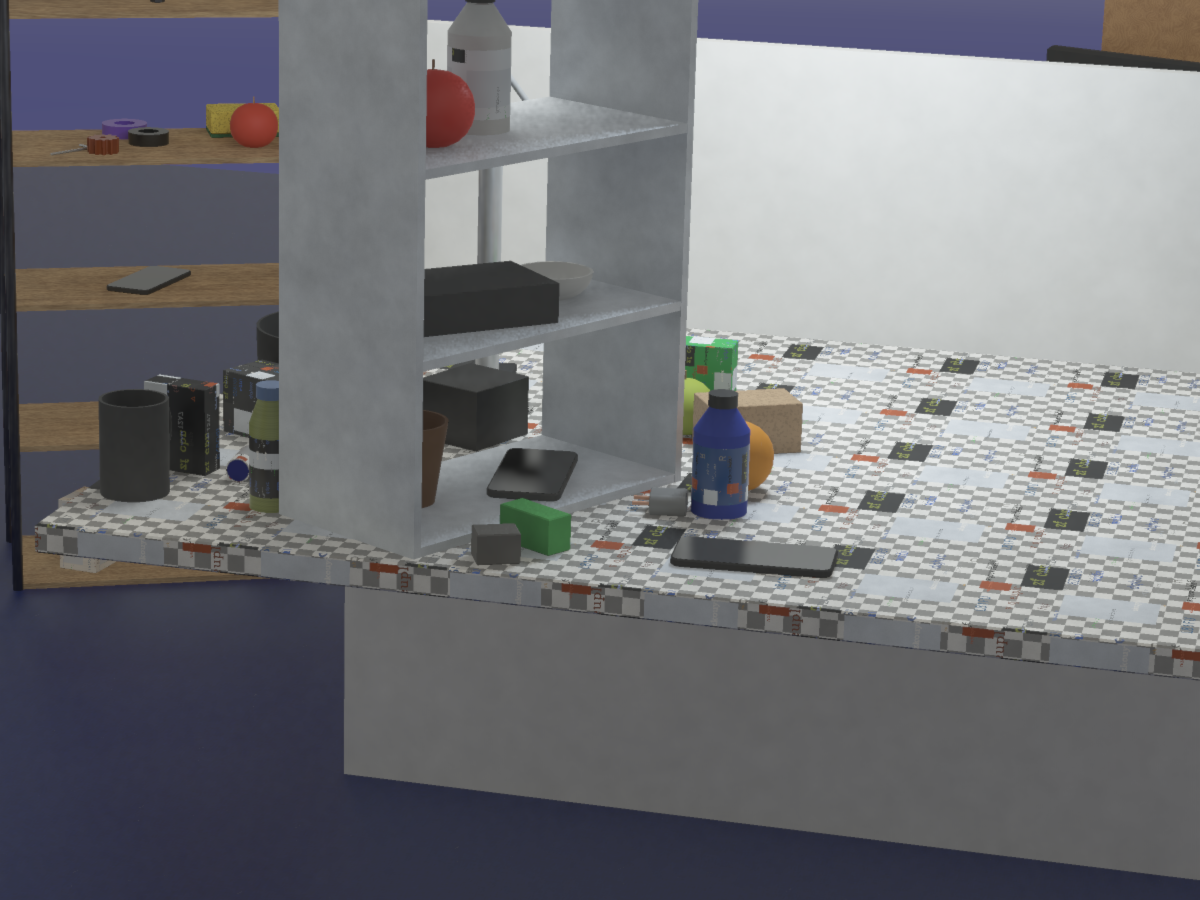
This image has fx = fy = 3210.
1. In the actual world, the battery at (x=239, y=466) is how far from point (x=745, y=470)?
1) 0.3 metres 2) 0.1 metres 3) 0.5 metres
3
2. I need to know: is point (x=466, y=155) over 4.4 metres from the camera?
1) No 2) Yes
1
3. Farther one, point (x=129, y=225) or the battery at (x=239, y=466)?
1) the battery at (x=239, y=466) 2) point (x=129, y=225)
2
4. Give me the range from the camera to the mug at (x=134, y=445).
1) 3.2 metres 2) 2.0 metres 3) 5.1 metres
1
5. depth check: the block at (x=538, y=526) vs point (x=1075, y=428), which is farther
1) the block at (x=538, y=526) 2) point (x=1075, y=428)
2
